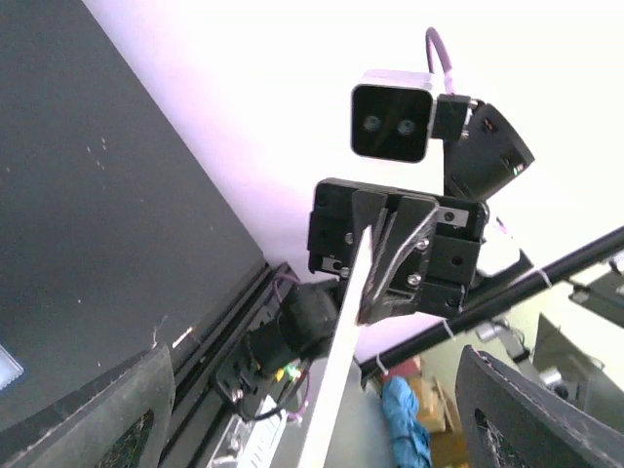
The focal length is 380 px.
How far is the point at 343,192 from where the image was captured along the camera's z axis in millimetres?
223

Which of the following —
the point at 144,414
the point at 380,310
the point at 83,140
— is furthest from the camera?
the point at 83,140

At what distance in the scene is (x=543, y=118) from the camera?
0.662 meters

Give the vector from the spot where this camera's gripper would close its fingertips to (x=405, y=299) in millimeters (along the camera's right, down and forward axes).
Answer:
(48, 0, 107)

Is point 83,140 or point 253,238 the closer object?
point 83,140

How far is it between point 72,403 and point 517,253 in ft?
1.802

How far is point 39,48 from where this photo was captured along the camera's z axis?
0.485 meters

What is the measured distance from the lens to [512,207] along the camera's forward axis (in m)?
0.707

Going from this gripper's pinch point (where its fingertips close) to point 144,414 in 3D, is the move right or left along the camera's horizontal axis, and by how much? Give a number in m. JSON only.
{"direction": "left", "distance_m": 0.037}

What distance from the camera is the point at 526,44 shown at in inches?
25.15

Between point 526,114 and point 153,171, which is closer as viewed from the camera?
point 153,171

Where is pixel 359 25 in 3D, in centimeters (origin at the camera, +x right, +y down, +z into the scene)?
(8.3, -37.7, 67.8)

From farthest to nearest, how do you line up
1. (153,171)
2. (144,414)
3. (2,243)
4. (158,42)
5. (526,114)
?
(158,42)
(526,114)
(153,171)
(2,243)
(144,414)

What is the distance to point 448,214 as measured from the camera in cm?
22.1

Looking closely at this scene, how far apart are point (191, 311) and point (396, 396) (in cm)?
53.9

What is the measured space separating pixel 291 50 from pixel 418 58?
0.233m

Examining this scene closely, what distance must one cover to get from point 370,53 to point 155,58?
0.419 meters

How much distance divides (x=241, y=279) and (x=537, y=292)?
1.815 ft

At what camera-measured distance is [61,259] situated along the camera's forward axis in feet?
1.135

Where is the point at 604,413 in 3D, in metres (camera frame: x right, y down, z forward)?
(0.553, 0.335, 0.716)

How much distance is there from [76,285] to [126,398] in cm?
32.7

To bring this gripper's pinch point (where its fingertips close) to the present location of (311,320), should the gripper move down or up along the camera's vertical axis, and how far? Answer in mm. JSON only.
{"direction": "down", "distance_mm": 64}

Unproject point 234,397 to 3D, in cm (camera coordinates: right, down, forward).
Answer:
(-8.8, 18.0, 42.8)

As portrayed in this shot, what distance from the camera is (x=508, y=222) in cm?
71.5

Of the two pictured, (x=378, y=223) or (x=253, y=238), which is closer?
(x=378, y=223)

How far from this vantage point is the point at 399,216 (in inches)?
7.61

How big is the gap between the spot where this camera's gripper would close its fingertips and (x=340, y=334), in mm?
52
